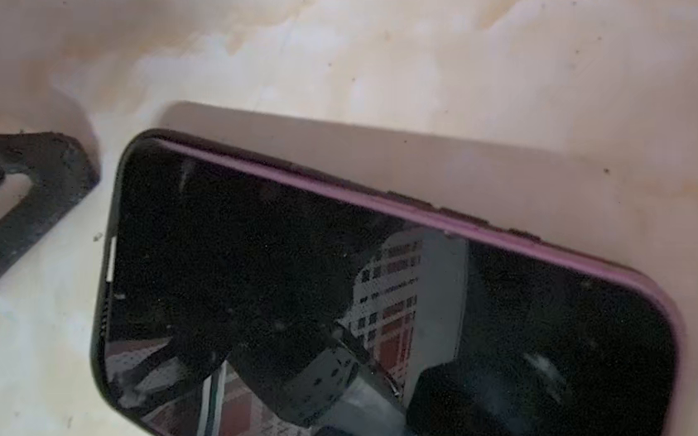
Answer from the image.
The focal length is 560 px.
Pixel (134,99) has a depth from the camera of 18.1 centimeters.
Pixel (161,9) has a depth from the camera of 17.3 centimeters.
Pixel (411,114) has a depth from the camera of 13.1 centimeters.
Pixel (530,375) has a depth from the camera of 11.1 centimeters.
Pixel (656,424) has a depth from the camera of 9.8 centimeters.
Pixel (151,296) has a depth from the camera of 17.0 centimeters.
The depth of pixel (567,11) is 10.9 centimeters.
